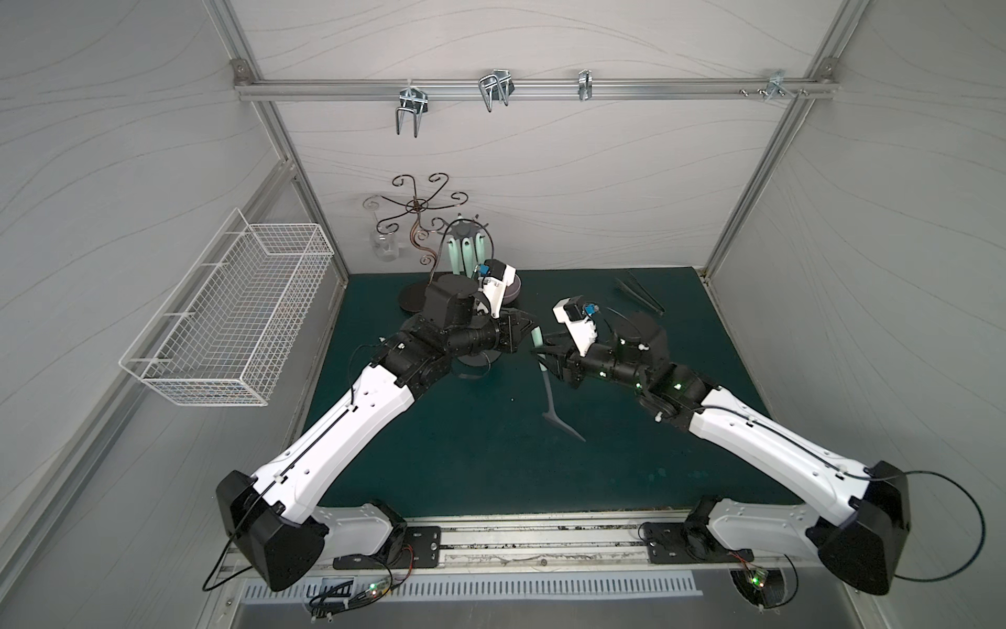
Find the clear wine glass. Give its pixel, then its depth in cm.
(382, 243), 100.7 cm
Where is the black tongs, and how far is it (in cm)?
(651, 303), 115.9 cm
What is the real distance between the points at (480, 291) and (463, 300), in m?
0.09
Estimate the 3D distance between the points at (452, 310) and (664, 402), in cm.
32.1
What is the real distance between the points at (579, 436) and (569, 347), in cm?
27.1
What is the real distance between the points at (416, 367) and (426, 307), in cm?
8.3
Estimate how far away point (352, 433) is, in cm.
43.4
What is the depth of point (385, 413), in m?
0.47
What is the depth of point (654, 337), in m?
0.53
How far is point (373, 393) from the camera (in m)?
0.46
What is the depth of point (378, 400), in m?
0.46
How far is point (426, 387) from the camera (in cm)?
51.7
